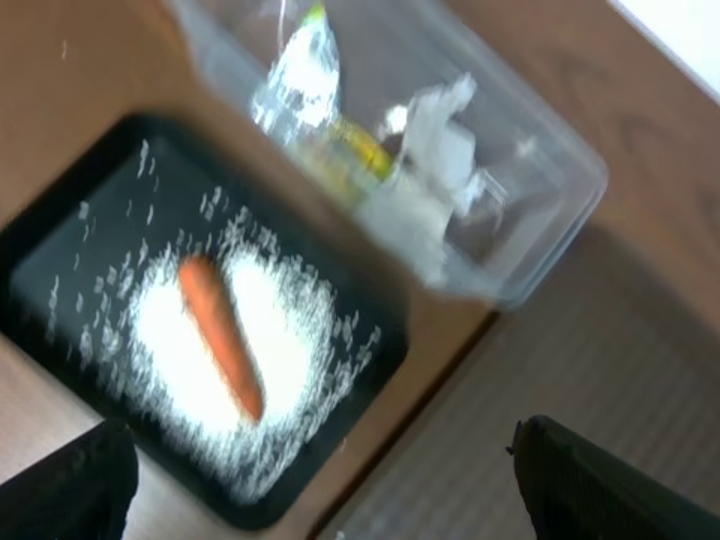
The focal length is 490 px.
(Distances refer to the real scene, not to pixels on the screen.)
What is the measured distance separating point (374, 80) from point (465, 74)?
3.90 inches

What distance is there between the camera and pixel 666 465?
0.446m

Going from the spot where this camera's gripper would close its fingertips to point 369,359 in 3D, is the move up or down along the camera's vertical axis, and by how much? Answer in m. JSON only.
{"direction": "down", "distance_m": 0.038}

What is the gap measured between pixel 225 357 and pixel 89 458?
0.280m

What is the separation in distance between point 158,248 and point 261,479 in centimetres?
19.2

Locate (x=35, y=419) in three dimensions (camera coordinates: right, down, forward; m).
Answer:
(-0.231, 0.106, 0.326)

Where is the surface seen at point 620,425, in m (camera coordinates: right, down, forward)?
(0.226, 0.135, 0.440)

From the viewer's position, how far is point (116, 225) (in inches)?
14.08

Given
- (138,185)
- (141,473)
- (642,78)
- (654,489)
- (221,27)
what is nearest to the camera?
(654,489)

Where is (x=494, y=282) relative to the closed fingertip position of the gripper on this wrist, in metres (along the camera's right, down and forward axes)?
(0.096, -0.025, 0.234)

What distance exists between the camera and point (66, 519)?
2.69 inches

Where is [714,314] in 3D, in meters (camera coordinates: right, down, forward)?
(0.337, 0.042, 0.488)

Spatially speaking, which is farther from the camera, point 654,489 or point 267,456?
point 267,456

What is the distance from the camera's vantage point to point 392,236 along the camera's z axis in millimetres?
370

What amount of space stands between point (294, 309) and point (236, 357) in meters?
0.060

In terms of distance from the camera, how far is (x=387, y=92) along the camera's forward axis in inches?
17.05

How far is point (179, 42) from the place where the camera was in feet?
1.294

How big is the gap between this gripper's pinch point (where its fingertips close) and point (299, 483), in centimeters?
30.2

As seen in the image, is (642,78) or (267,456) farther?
(642,78)

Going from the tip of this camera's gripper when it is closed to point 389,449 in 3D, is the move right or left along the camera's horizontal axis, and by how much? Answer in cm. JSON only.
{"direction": "right", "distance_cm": 3.1}

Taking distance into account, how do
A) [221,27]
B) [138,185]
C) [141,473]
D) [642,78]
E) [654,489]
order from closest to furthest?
[654,489]
[141,473]
[138,185]
[221,27]
[642,78]

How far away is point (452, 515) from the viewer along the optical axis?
0.391 metres

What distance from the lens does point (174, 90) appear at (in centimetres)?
38.7

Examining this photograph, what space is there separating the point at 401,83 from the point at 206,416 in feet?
1.025

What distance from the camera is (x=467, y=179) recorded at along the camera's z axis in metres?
0.426

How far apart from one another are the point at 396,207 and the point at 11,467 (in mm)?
320

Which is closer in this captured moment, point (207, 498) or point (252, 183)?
point (207, 498)
